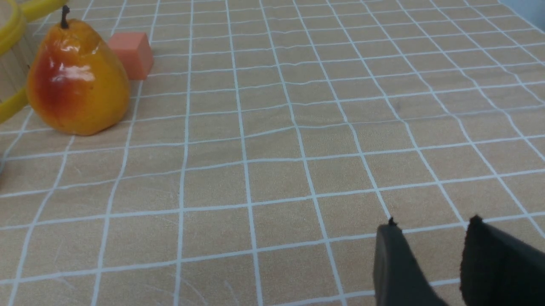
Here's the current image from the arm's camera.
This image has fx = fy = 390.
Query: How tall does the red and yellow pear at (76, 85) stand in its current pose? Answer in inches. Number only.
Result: 3.3
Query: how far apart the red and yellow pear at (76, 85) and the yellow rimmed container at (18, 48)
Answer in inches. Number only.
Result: 4.5
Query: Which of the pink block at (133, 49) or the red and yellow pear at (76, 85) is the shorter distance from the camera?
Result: red and yellow pear
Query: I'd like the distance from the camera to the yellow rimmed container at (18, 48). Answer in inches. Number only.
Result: 14.0
